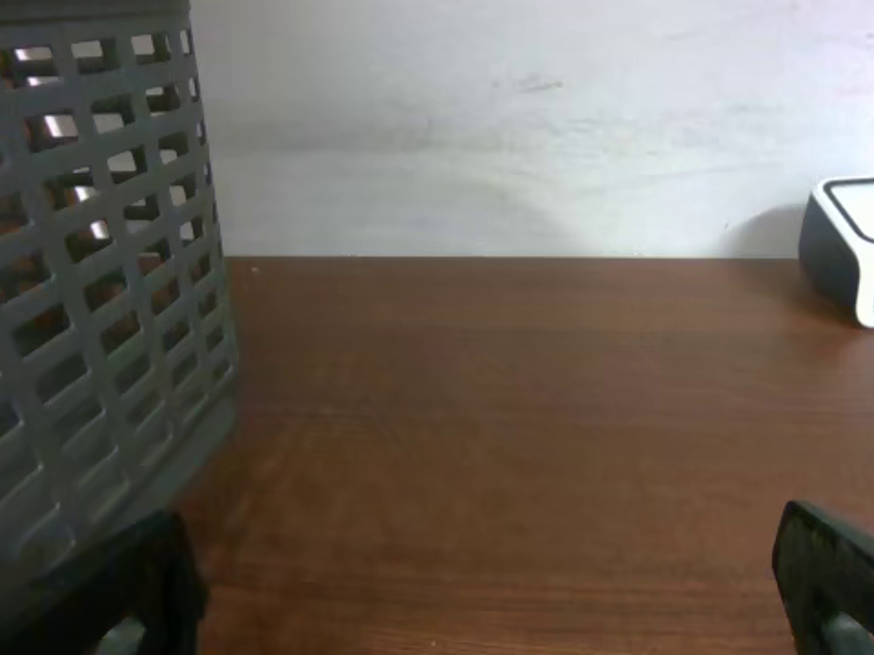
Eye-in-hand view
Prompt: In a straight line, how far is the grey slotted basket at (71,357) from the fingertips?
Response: Roughly 10 in.

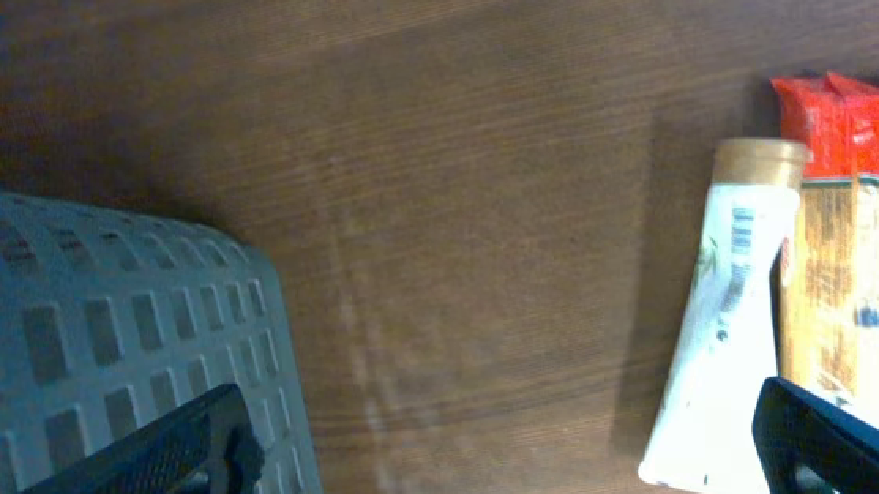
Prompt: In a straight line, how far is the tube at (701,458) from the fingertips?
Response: Roughly 10 in.

